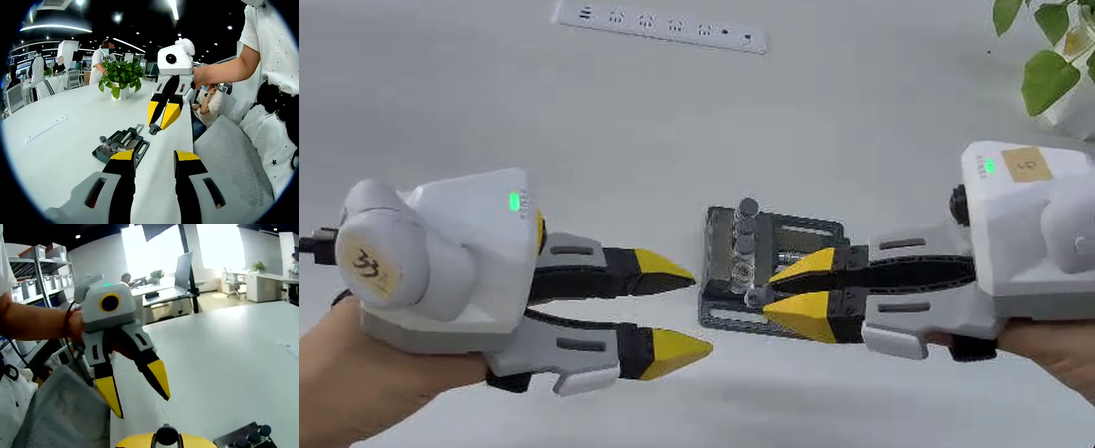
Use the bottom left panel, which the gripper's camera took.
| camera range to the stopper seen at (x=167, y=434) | 10.5cm |
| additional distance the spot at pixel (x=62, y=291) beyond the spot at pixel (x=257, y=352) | 222.5cm |
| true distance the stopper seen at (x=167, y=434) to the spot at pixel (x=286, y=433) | 26.6cm |
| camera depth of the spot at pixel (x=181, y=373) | 40.8cm |
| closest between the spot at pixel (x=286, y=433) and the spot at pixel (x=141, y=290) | The spot at pixel (x=286, y=433) |
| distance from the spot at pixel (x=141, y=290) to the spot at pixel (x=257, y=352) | 231.4cm |
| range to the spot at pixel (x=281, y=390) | 25.4cm |
